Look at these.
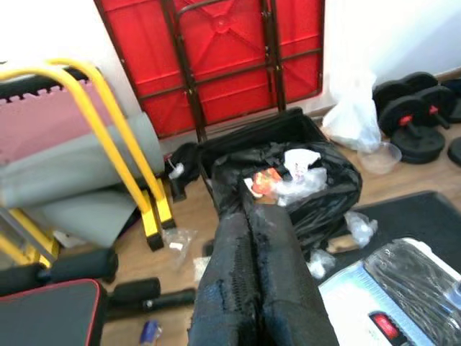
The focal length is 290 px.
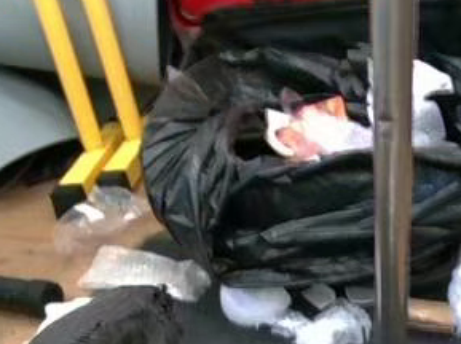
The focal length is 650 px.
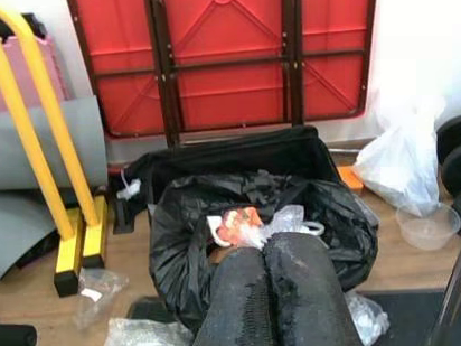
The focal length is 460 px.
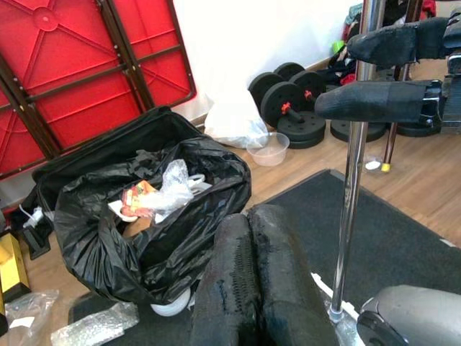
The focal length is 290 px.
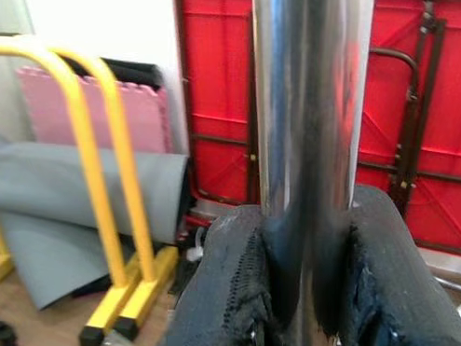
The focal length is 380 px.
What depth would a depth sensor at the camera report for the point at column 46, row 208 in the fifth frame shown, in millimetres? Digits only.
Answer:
1080
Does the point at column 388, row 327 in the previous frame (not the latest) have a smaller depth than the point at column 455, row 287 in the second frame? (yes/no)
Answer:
Yes
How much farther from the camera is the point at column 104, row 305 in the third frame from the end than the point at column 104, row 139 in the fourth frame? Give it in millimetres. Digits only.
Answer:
271
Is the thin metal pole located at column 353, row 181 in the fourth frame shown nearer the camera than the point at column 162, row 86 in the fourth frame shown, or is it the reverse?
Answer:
thin metal pole located at column 353, row 181 in the fourth frame shown
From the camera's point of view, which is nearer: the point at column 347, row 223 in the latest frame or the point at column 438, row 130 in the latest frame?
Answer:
point at column 347, row 223 in the latest frame
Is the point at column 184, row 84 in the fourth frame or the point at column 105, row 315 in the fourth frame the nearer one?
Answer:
point at column 105, row 315 in the fourth frame
